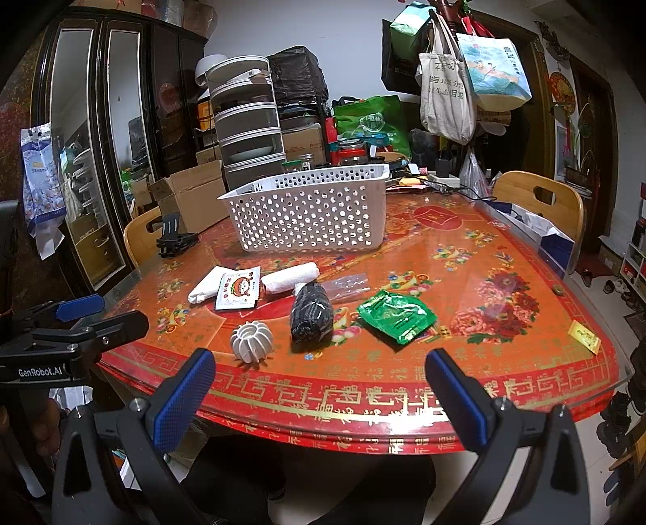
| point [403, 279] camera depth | 12.9 inches |
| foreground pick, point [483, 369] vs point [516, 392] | Point [516, 392] |
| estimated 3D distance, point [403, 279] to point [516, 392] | 8.4 inches |
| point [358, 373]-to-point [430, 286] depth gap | 3.6 inches |
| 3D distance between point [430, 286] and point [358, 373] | 6.4 inches |
